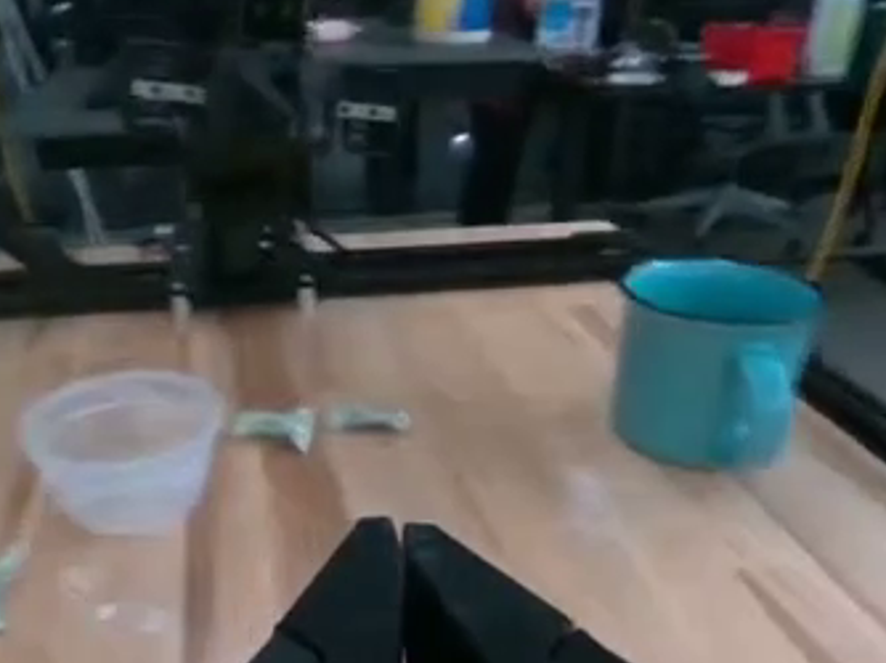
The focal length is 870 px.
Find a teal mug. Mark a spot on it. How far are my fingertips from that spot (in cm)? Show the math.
Where the fingertips would meet: at (405, 553), depth ≈ 10.9 cm
Teal mug: at (675, 401), depth ≈ 48.5 cm
Forward = object depth - fingertip depth = 48.5 - 10.9 = 37.6 cm
Right of the fingertips ≈ 18.9 cm
Down from the fingertips ≈ -2.1 cm
Straight-line distance = √(forward² + right² + down²) = √(37.6² + 18.9² + (-2.1)²) = 42.1 cm
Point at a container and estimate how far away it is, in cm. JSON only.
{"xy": [120, 430], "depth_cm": 51.2}
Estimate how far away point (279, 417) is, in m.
0.545
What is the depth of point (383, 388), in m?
0.597
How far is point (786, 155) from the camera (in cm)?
320.9
